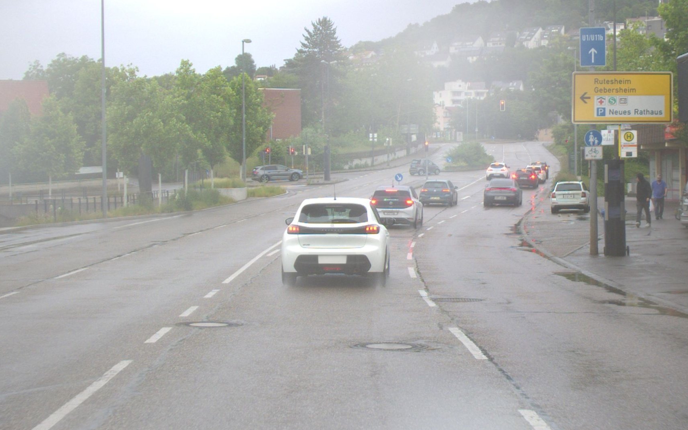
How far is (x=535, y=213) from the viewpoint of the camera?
32.3 metres

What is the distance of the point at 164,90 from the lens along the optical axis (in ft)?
199

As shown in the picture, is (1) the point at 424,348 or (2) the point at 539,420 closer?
(2) the point at 539,420

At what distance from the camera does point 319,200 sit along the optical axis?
74.2 ft

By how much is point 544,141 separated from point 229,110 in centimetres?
4507

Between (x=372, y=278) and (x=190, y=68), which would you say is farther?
(x=190, y=68)

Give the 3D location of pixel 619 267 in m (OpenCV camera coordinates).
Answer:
(5.40, 1.04, 27.02)

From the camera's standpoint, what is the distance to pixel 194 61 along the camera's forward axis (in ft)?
231

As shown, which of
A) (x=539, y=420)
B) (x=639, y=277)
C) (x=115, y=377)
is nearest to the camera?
(x=539, y=420)

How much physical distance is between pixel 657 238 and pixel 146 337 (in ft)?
83.6

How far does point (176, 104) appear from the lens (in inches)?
2567

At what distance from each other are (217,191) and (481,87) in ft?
131

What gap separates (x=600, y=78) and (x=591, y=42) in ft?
2.89

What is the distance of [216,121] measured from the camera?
70369 mm

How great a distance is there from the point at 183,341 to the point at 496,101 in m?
19.1

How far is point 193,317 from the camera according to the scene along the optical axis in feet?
55.1

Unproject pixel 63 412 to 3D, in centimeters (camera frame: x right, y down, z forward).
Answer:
(-198, 139, 976)

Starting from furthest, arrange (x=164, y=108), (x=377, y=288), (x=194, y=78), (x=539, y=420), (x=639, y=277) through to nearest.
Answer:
1. (x=194, y=78)
2. (x=164, y=108)
3. (x=639, y=277)
4. (x=377, y=288)
5. (x=539, y=420)

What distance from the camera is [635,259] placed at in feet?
97.0

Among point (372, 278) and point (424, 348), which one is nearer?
point (424, 348)

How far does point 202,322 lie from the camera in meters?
16.4

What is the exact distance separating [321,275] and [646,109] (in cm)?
1243

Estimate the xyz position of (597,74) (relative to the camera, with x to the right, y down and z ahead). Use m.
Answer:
(5.84, -3.22, 31.73)
